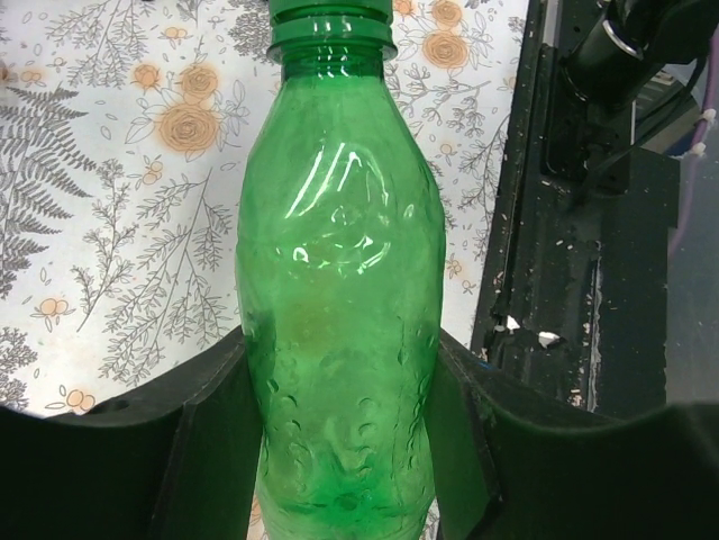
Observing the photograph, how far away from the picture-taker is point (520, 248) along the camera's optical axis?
1.080 feet

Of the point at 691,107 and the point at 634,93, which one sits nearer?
the point at 634,93

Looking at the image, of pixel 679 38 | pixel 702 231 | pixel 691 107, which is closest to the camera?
pixel 679 38

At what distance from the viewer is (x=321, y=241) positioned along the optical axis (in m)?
0.10

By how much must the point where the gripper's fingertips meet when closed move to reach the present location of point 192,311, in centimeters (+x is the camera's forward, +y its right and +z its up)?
(13.5, -10.1, -0.6)

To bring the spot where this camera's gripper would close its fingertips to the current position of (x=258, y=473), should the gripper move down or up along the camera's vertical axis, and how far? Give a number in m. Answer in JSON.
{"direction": "down", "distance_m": 0.038}

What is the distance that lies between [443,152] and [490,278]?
10.3 centimetres

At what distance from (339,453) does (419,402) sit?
0.02m

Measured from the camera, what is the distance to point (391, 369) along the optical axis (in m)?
0.10

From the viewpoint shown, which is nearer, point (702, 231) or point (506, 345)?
point (506, 345)

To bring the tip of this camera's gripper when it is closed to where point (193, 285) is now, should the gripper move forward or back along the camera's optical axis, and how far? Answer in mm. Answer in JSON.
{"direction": "forward", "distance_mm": 139}

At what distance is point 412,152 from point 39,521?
0.304 ft

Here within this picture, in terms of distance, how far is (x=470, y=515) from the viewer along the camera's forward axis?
0.274ft

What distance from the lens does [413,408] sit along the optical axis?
109 millimetres

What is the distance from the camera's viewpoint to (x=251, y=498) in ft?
0.38

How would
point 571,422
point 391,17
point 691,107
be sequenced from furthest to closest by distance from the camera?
point 691,107 > point 391,17 > point 571,422

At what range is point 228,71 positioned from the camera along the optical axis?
1.116 ft

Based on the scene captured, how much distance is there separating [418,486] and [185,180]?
0.871 feet

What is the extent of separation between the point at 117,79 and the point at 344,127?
0.31 metres

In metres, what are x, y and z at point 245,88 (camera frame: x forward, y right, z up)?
(0.337, -0.081, 0.143)

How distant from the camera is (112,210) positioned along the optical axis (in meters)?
0.30

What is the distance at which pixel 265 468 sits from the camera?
119 millimetres

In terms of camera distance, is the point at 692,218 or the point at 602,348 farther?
the point at 692,218

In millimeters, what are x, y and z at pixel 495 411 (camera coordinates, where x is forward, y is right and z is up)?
(72, 24, -23)

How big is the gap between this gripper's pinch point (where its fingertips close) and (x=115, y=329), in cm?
19.4

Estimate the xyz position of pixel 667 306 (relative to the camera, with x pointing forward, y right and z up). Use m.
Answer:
(0.323, 0.236, -0.024)

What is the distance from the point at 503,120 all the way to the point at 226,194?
0.23 meters
